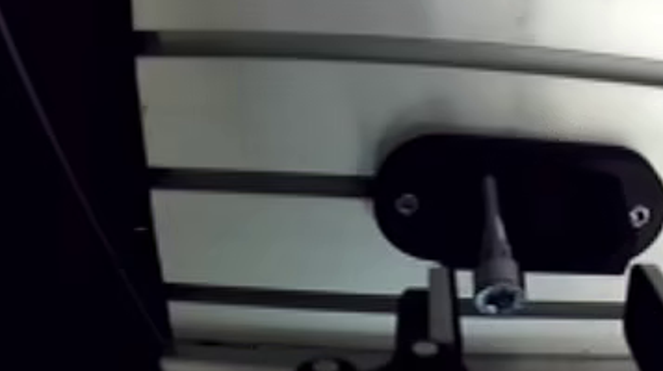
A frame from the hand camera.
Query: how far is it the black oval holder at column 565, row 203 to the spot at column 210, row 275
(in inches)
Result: A straight line from the black oval holder at column 565, row 203 to the spot at column 210, row 275 would be 5.3in long.
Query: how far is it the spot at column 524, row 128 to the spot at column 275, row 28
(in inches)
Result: A straight line from the spot at column 524, row 128 to the spot at column 275, row 28 would be 3.5in long.
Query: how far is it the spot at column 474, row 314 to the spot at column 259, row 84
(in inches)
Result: A straight line from the spot at column 474, row 314 to the spot at column 259, row 84 would be 4.8in long.
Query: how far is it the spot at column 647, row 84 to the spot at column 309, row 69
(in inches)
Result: A straight line from the spot at column 647, row 84 to the spot at column 309, row 69 would be 4.5in long.
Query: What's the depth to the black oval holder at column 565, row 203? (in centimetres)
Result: The distance between the lens and the black oval holder at column 565, row 203 is 22.8cm.
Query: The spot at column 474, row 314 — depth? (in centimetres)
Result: The spot at column 474, row 314 lies at roughly 27.1cm from the camera.
